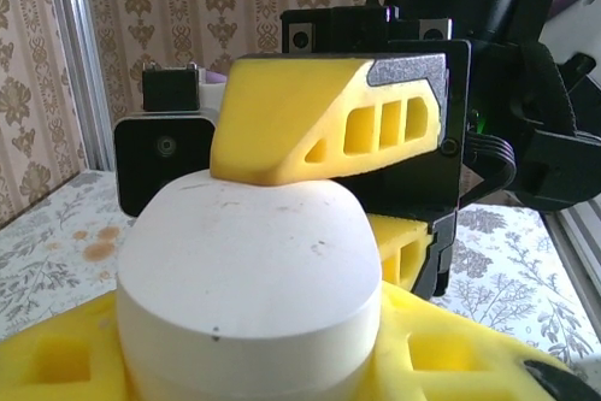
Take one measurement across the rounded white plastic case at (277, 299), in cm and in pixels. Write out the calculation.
Real size ≈ 3.5 cm
Edges: (117, 299), (379, 299)
Size in pixels = 379 - 117 = 262 px
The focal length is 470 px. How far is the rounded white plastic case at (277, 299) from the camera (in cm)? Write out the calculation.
Depth = focal length × real size / size in pixels = 470 × 3.5 / 262 = 6.3 cm
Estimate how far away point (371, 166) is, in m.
0.11
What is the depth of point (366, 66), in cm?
10.1
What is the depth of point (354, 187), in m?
0.16
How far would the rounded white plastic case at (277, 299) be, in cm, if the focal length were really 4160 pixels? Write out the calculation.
Depth = focal length × real size / size in pixels = 4160 × 3.5 / 262 = 55.6 cm
